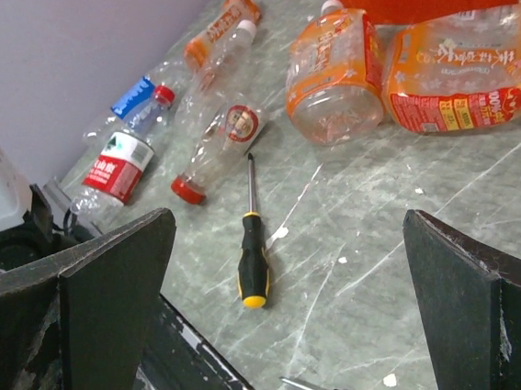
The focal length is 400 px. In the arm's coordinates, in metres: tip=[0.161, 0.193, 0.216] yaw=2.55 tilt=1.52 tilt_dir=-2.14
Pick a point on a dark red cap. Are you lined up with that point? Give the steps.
Dark red cap: pixel (186, 190)
Where the gripper would land, going straight down: (432, 341)
Gap right in the image ≈ -0.247 m
Gap up in the image ≈ 0.190 m
Image right, in the arm's axes = (cos(yaw), sin(yaw)) = (cos(2.55), sin(2.55)) = (-0.830, 0.558)
Image up, in the arm's axes = (-sin(yaw), cos(yaw)) = (-0.558, -0.830)
Move = gap right · image right + gap up · image up = -0.247 · (-0.830, 0.558) + 0.190 · (-0.558, -0.830) = (0.099, -0.296) m
Target = tip + move = (0.161, 0.193) + (0.099, -0.296) = (0.260, -0.103) m
Distance to move = √(0.099² + (-0.296)²) = 0.312 m
Lined up (within 0.02 m)? 0.312 ≥ 0.02, so no
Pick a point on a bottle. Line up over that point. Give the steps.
Bottle: pixel (333, 80)
Where the gripper would land, going straight down: (432, 341)
Gap right in the image ≈ -0.033 m
Gap up in the image ≈ 0.227 m
Image right, in the arm's axes = (cos(yaw), sin(yaw)) = (cos(2.55), sin(2.55)) = (-0.830, 0.558)
Image up, in the arm's axes = (-sin(yaw), cos(yaw)) = (-0.558, -0.830)
Move = gap right · image right + gap up · image up = -0.033 · (-0.830, 0.558) + 0.227 · (-0.558, -0.830) = (-0.099, -0.207) m
Target = tip + move = (0.161, 0.193) + (-0.099, -0.207) = (0.062, -0.014) m
Distance to move = √((-0.099)² + (-0.207)²) = 0.229 m
Lined up before moving (within 0.02 m)? 0.229 ≥ 0.02, so no
